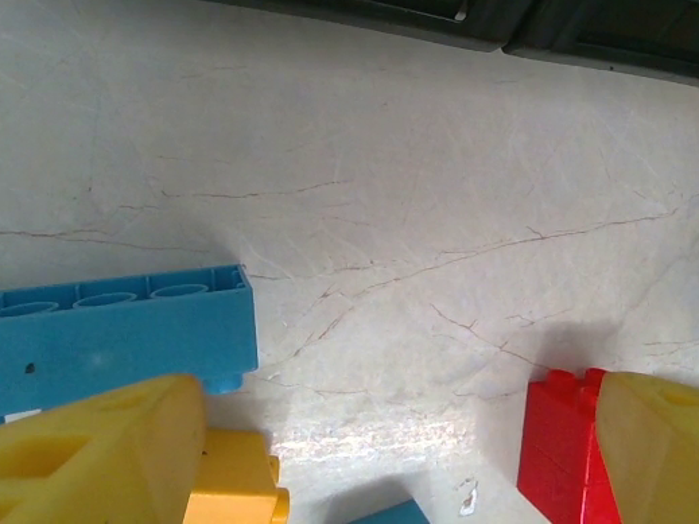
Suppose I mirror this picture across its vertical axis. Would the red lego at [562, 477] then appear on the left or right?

left

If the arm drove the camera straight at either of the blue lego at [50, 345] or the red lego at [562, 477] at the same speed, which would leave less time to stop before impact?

the blue lego

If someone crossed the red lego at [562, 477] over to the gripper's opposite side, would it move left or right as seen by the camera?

left

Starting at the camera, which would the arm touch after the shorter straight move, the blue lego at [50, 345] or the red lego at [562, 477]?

the blue lego

